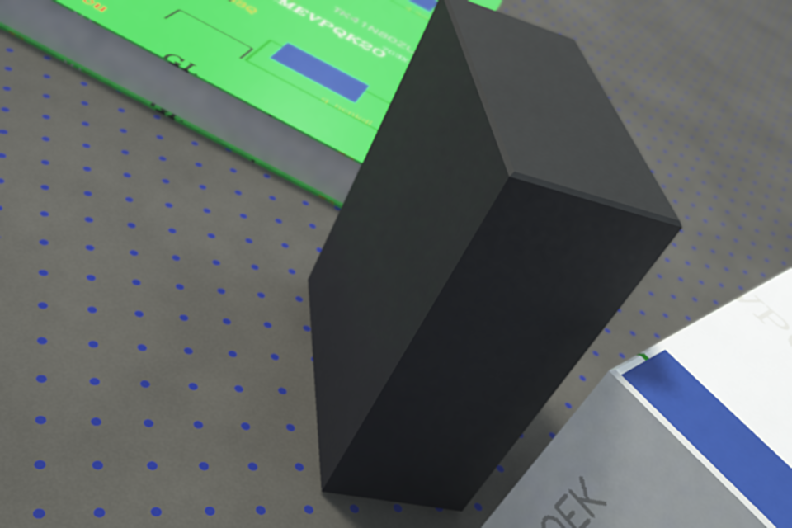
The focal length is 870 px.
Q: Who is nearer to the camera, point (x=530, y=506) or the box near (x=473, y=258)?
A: the box near (x=473, y=258)
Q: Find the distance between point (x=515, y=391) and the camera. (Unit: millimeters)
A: About 193 mm from the camera.
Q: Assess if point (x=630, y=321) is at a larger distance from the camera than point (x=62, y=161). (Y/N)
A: Y
